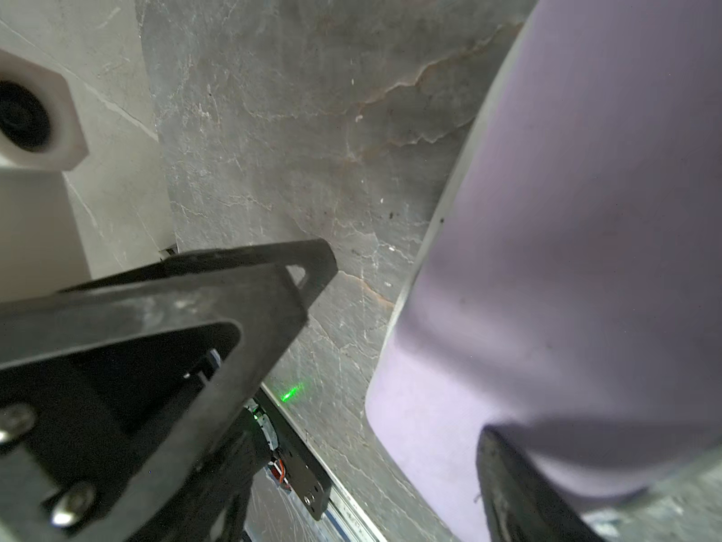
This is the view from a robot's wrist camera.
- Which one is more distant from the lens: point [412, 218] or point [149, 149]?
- point [149, 149]
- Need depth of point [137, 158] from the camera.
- 40.0 centimeters
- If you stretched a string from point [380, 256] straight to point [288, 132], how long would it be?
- 9.0 centimeters
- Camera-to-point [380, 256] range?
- 15.6 centimeters
